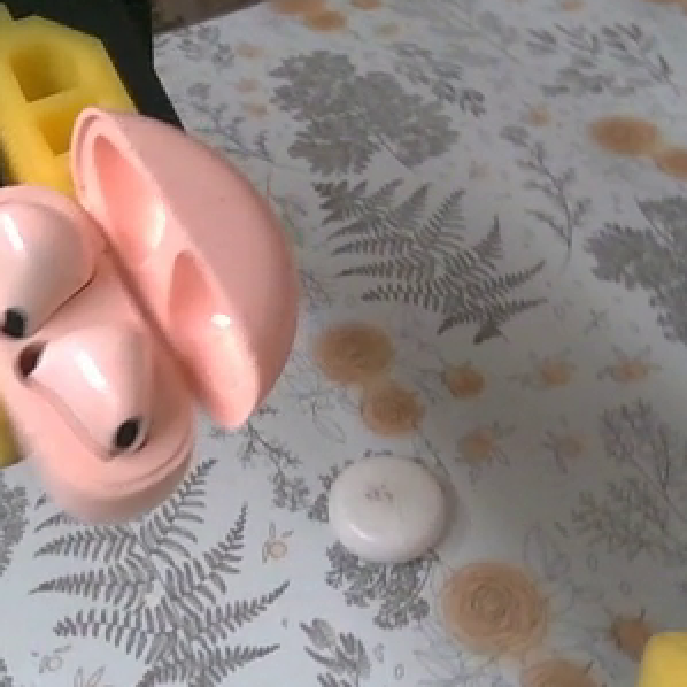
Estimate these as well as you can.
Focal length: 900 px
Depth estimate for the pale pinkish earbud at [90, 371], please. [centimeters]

10.8 centimeters

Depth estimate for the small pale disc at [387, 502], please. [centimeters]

37.5 centimeters

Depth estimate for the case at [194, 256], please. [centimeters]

10.8 centimeters

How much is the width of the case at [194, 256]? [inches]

1.7 inches

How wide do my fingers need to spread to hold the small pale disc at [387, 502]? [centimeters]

5.0 centimeters

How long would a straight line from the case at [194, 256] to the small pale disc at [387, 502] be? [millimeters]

288 millimeters

